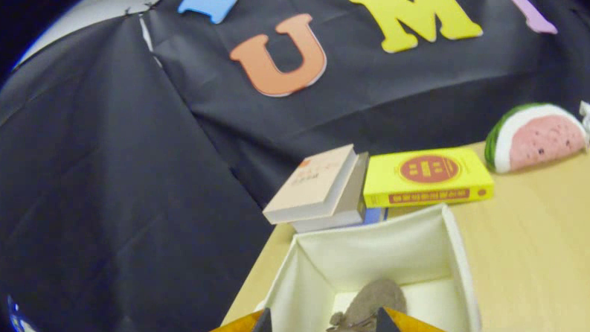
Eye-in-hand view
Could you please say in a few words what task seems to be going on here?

Handling a soft grey item in a bin

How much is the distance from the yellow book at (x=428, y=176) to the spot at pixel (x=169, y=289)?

As the crow flies, the yellow book at (x=428, y=176) to the spot at pixel (x=169, y=289) is 98.2 cm.

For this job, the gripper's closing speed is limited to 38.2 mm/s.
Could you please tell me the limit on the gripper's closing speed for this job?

38.2 mm/s

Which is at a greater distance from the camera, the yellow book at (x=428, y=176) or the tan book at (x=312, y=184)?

When the yellow book at (x=428, y=176) and the tan book at (x=312, y=184) are compared by camera distance, the farther is the tan book.

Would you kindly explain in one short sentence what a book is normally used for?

A book is normally used for reading.

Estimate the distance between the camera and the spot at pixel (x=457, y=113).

Relative to the camera, the spot at pixel (x=457, y=113) sits at a depth of 63.3 cm.

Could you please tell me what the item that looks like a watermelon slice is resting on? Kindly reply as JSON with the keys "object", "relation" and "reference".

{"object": "watermelon slice", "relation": "on", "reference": "table"}

